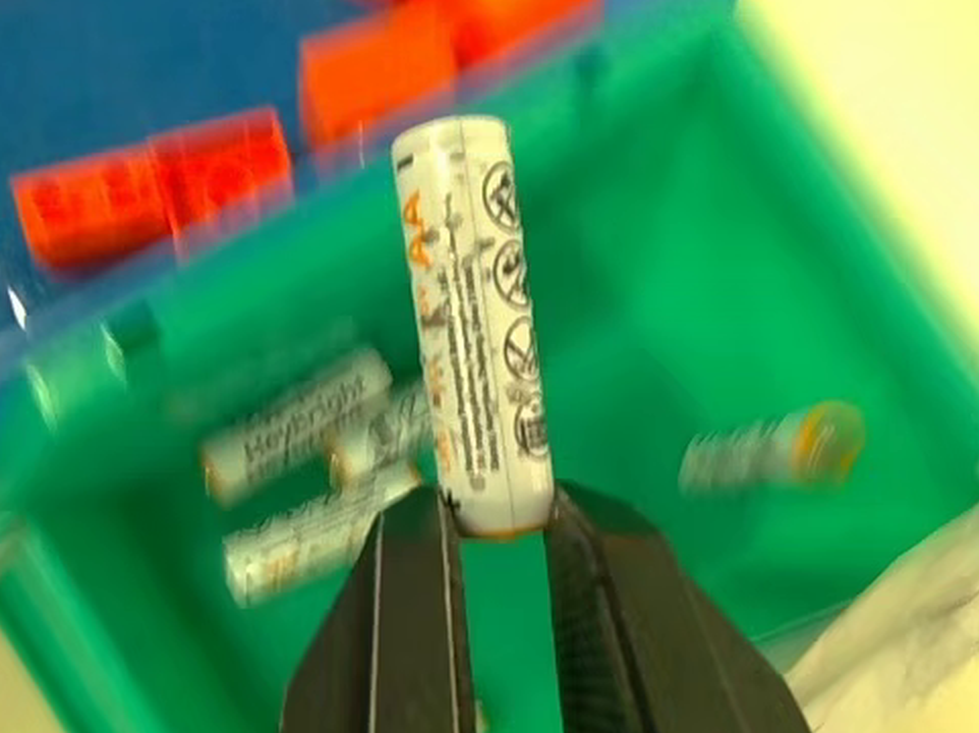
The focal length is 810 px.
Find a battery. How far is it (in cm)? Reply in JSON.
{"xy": [454, 176], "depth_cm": 8.7}
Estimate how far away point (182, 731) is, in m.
0.140
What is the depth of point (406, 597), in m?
0.070
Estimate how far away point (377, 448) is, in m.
0.182
